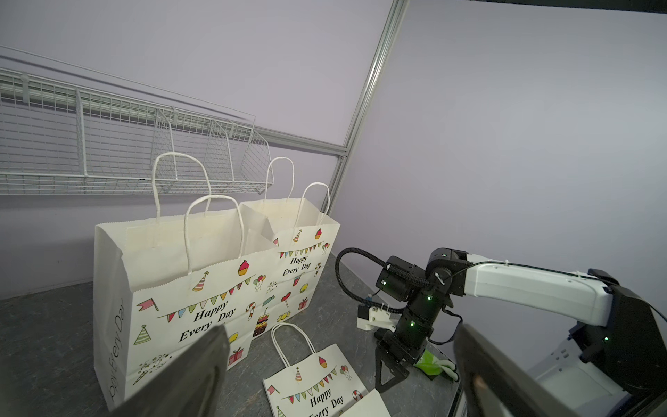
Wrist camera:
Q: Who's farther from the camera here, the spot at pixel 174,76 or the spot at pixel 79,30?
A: spot at pixel 174,76
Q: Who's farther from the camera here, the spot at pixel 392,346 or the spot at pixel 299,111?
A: spot at pixel 299,111
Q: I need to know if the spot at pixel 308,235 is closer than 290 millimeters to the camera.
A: no
